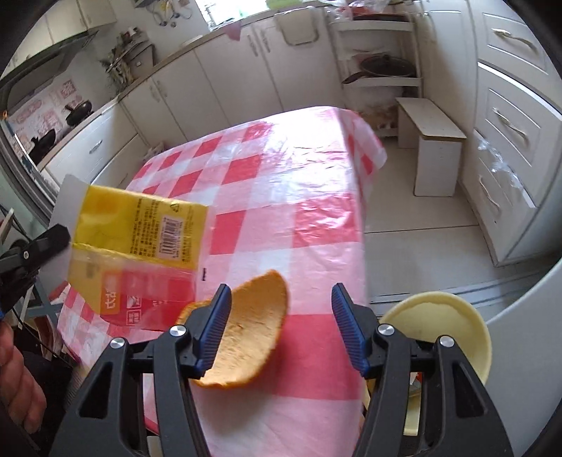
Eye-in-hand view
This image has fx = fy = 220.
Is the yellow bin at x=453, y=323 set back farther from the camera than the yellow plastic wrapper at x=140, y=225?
yes
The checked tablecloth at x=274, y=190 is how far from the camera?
23.8 cm
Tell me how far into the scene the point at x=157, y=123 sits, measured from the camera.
124.1 cm
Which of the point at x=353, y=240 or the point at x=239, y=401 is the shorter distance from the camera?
the point at x=239, y=401
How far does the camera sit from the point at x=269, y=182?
25.0 cm
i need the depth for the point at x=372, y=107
83.9 cm
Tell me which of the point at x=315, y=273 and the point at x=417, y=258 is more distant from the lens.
the point at x=417, y=258
